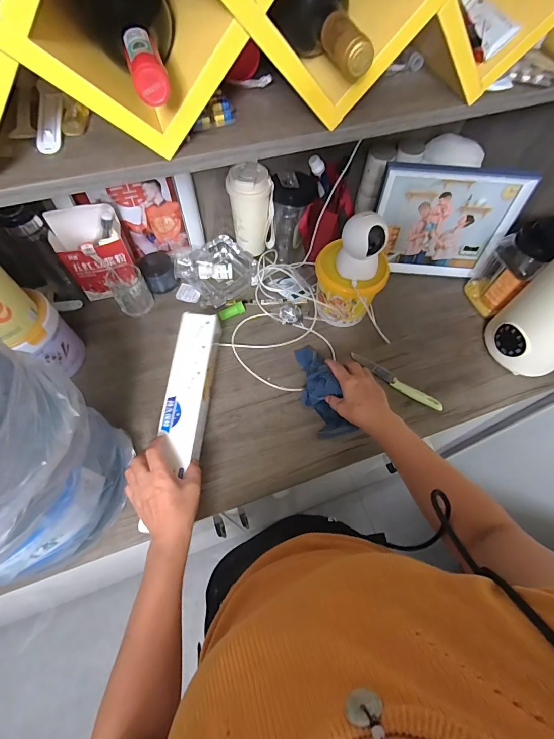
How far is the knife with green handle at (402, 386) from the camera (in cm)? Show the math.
Opposite edges: (350, 356), (443, 410)
True size ≈ 20.9 cm
Size in the image = √((443 - 350)² + (410 - 356)²) = 108 px
Focal length ≈ 350 px
Depth = focal length × true size / size in the image = 350 × 20.9 / 108 = 67.7 cm
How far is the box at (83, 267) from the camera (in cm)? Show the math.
Opposite edges: (74, 206), (111, 297)
True size ≈ 19.3 cm
Size in the image = √((111 - 74)² + (297 - 206)²) = 98 px
Depth = focal length × true size / size in the image = 350 × 19.3 / 98 = 68.9 cm
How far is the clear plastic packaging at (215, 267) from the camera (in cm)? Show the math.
Opposite edges: (180, 282), (245, 251)
True size ≈ 15.8 cm
Size in the image = √((245 - 180)² + (282 - 251)²) = 72 px
Depth = focal length × true size / size in the image = 350 × 15.8 / 72 = 76.8 cm
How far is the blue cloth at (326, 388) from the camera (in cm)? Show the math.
Opposite edges: (303, 347), (339, 435)
True size ≈ 17.3 cm
Size in the image = √((339 - 303)² + (435 - 347)²) = 95 px
Depth = focal length × true size / size in the image = 350 × 17.3 / 95 = 63.7 cm
